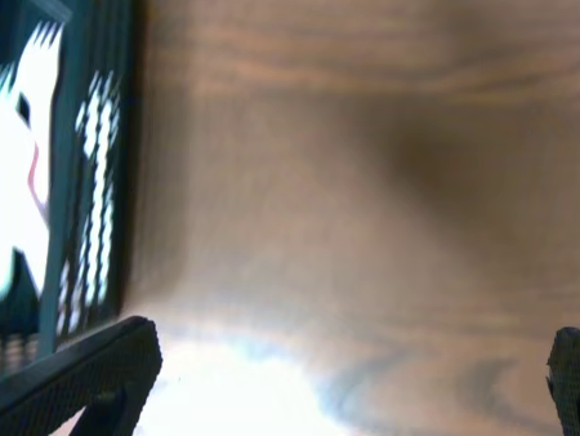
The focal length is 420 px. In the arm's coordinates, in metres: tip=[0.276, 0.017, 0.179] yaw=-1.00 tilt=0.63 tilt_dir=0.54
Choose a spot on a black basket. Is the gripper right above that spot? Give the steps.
Black basket: pixel (38, 22)
Where the gripper would land: (347, 309)
Error right in the picture ≈ -0.225 m
Error up in the picture ≈ 0.203 m
Picture right, in the arm's axes = (cos(yaw), sin(yaw)) = (cos(-1.00), sin(-1.00)) = (0.540, -0.841)
Picture up, in the arm's axes = (-sin(yaw), cos(yaw)) = (0.841, 0.540)
Move = error right × picture right + error up × picture up = -0.225 × (0.540, -0.841) + 0.203 × (0.841, 0.540) = (0.049, 0.299) m
Goal = tip + move = (0.276, 0.017) + (0.049, 0.299) = (0.325, 0.316) m
Distance to move = √(0.049² + 0.299²) = 0.303 m
Lined up (within 0.02 m)? 0.303 ≥ 0.02, so no
